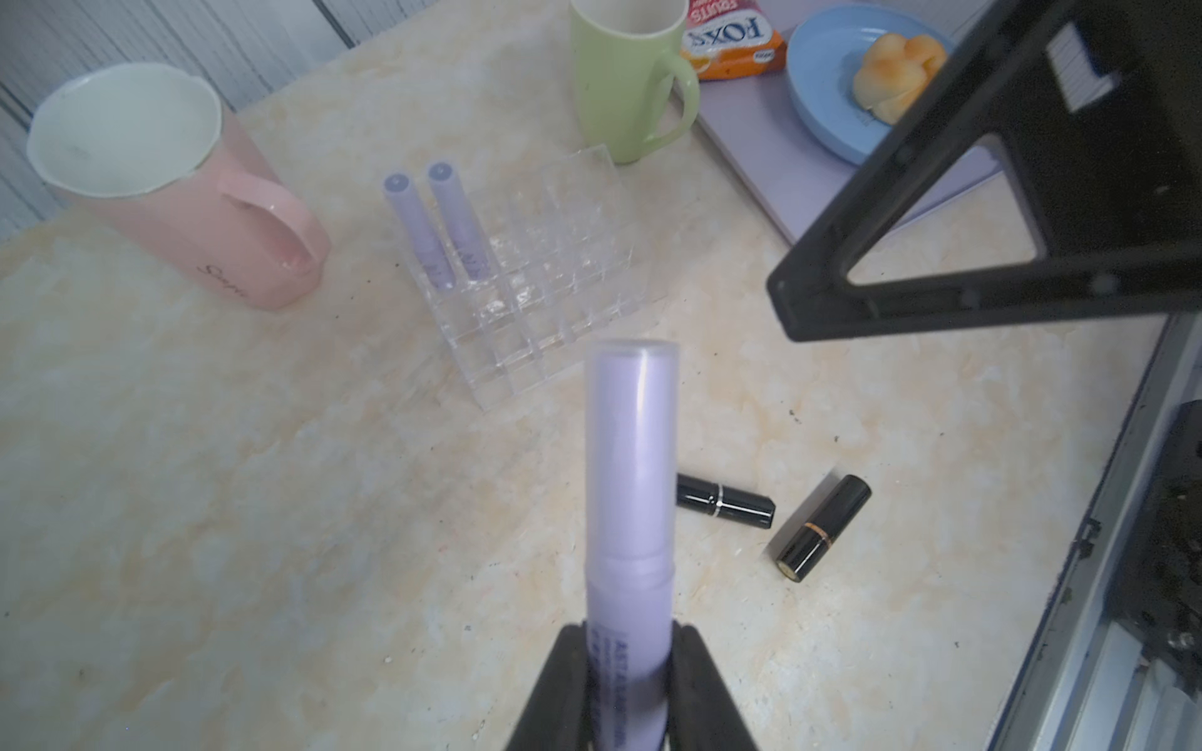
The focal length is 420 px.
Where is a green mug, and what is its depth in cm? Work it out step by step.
Pixel: (627, 79)
Opposite edges: (574, 84), (696, 75)
Apparent span = √((696 - 574)² + (84 - 75)²) = 122 px
Physical span ≈ 8.5 cm
Depth = focal length × physical span / apparent span = 420 × 8.5 / 122 = 29.3 cm
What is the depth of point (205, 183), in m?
0.208
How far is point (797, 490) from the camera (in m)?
0.288
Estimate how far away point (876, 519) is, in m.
0.288
